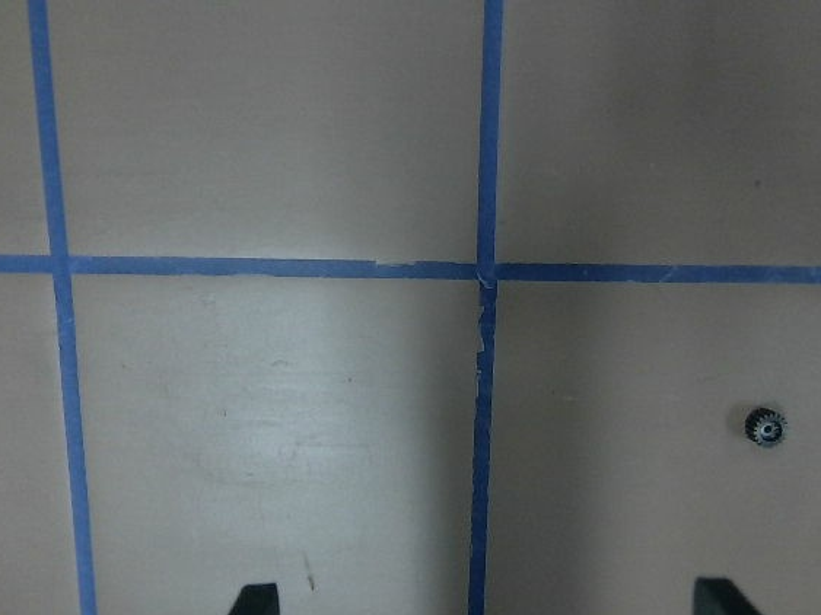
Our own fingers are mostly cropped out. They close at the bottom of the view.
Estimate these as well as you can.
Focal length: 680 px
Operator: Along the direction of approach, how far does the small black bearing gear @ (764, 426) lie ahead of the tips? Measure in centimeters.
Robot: 24.3 cm more.
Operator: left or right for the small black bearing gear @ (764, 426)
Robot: Confirmed: right.
